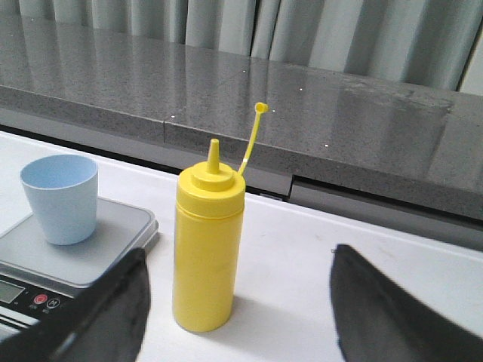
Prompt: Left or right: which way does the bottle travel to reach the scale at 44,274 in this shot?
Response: Left.

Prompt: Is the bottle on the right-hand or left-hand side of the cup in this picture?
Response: Right.

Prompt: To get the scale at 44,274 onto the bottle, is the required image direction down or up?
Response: Up.

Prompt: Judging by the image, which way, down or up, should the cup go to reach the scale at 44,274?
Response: Down.

